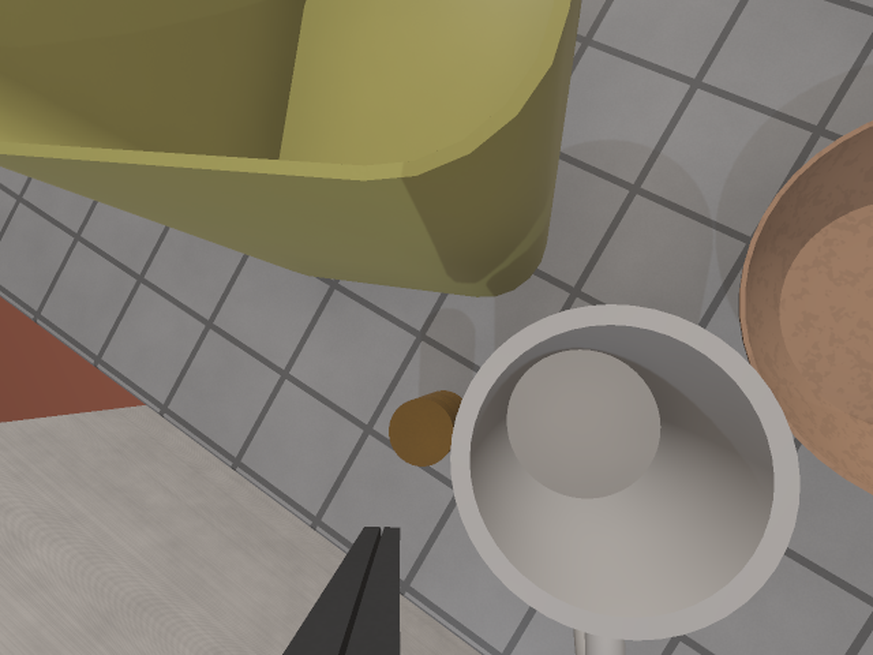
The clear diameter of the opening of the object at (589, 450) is 7 centimeters.
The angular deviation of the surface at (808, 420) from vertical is 43 degrees.
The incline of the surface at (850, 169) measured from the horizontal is 47 degrees.
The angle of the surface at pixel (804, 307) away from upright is 90 degrees.
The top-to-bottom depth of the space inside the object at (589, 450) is 7 centimeters.
